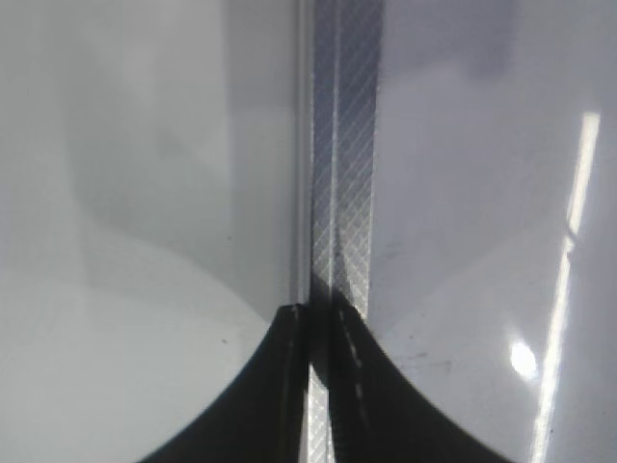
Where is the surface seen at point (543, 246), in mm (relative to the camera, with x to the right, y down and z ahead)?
(64, 8, 131)

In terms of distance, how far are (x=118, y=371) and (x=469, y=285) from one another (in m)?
0.09

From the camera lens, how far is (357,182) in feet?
0.38

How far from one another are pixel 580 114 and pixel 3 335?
150mm

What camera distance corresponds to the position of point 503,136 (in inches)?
4.66

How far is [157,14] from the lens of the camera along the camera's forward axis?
3.89 inches

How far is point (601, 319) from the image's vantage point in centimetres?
14.3

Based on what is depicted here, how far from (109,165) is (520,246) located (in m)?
0.11

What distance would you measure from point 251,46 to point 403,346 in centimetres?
8.7

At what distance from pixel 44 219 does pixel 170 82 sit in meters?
0.04

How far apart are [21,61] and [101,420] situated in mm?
88

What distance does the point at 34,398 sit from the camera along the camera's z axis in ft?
0.39

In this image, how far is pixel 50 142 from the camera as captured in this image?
0.333 ft

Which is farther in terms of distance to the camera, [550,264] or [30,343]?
[550,264]

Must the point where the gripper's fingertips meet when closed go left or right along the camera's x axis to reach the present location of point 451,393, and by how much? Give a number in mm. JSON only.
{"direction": "right", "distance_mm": 39}

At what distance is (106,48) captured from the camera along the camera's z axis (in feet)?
0.32

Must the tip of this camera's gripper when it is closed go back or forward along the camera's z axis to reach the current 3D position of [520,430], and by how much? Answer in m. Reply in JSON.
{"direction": "forward", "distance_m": 0.030}

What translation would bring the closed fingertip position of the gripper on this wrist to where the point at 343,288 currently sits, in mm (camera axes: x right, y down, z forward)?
(6, -16, 3)

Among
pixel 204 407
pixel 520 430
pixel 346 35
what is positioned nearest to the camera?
pixel 346 35

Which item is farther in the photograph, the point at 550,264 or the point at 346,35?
the point at 550,264

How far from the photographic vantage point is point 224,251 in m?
0.12

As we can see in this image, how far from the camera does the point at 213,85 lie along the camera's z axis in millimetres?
105

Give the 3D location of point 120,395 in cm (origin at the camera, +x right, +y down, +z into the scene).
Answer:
(-4.8, 4.6, 12.2)

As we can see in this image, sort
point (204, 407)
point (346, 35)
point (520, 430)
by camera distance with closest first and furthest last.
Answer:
1. point (346, 35)
2. point (204, 407)
3. point (520, 430)

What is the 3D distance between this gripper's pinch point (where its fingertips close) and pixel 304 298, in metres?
0.01

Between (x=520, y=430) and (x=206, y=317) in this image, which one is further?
(x=520, y=430)

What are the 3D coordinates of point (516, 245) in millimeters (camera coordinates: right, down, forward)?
(56, 8, 129)
